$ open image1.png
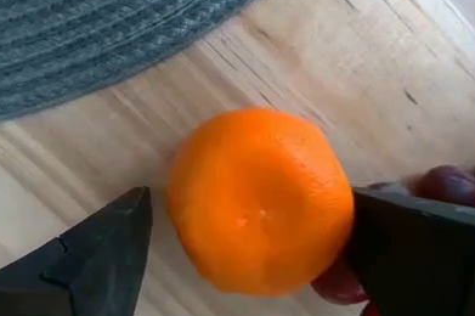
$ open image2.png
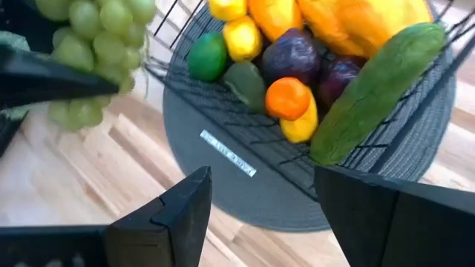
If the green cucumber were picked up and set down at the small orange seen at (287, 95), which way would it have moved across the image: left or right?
Left.
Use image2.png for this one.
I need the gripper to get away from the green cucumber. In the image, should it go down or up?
Down.
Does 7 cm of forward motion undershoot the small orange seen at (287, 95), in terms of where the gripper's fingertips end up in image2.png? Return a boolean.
True
